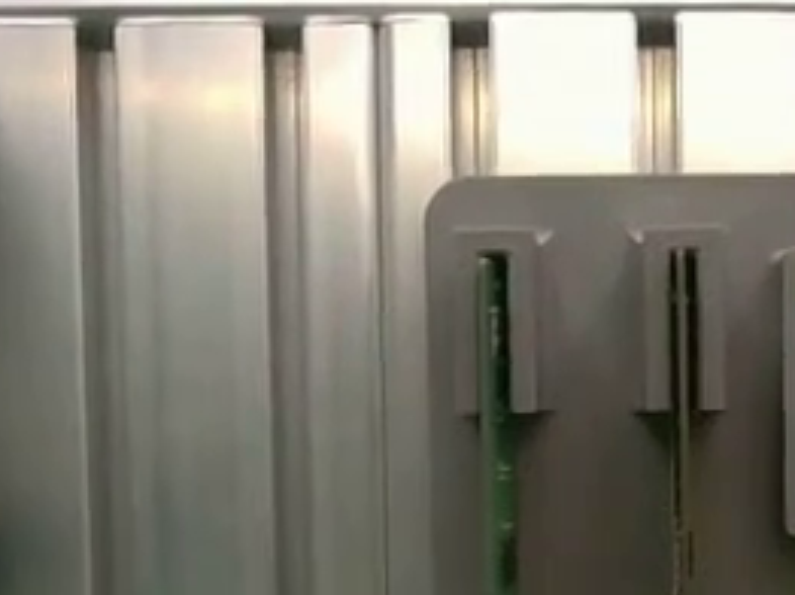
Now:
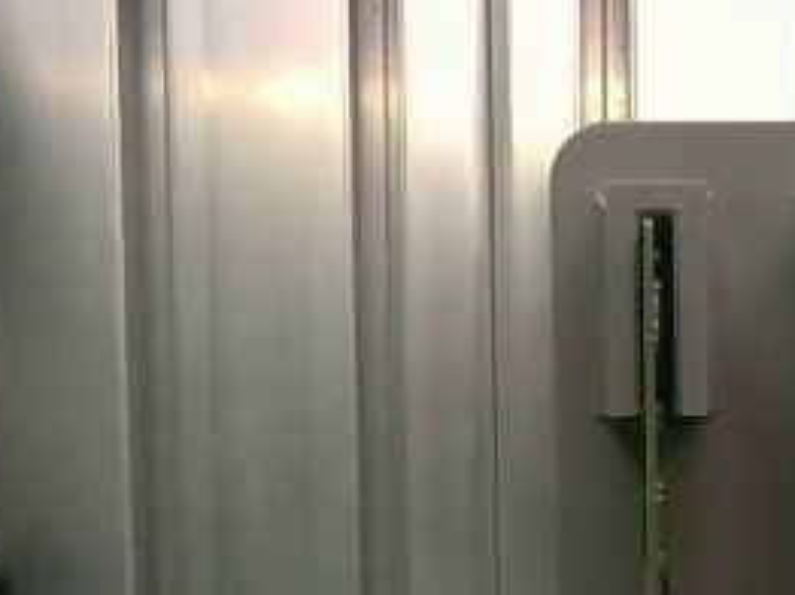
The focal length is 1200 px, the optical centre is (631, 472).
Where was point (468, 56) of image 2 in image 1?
[361, 121]
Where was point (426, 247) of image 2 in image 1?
[327, 275]
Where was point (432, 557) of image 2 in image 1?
[333, 528]
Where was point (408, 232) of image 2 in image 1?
[312, 263]
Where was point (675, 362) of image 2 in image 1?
[510, 371]
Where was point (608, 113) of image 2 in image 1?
[477, 164]
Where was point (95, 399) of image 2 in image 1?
[59, 399]
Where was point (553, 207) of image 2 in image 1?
[427, 243]
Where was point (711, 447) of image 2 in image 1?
[555, 435]
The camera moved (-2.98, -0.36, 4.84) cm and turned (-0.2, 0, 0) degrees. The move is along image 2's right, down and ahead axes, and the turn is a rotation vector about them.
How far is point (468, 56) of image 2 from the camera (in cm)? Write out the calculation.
Same point in image 1: (361, 121)
Lens distortion: small
Without the rotation = (361, 121) rotated by (0.2, 0, 0) degrees = (361, 116)
Parallax in x = 361 - 468 = -107 px
Pixels from centre = 361 - 631 = -270 px
Depth = (focal length · move right - pixels from centre · move ahead) / parallax = (1200 · (-2.98) - (-270) · 4.84) / (-107) = (-3576 - (-1306.8)) / (-107) = -2269.2 / (-107) = 21.2 cm
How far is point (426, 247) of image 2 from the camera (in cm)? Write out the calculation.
Same point in image 1: (327, 275)
Lens distortion: small
Without the rotation = (327, 275) rotated by (0.2, 0, 0) degrees = (327, 271)
Parallax in x = 327 - 426 = -99 px
Pixels from centre = 327 - 631 = -304 px
Depth = (focal length · move right - pixels from centre · move ahead) / parallax = (1200 · (-2.98) - (-304) · 4.84) / (-99) = (-3576 - (-1471.36)) / (-99) = -2104.64 / (-99) = 21.3 cm
